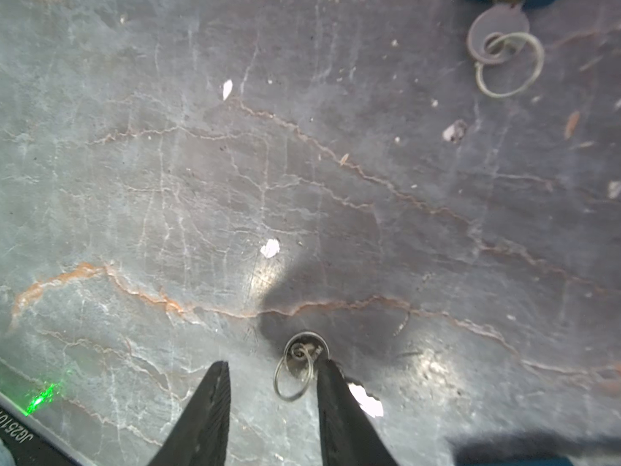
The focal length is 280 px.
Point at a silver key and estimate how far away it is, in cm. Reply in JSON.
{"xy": [502, 20], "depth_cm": 8.0}
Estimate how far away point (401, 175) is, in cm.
9.7
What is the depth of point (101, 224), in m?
0.13
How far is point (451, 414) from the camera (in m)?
0.10
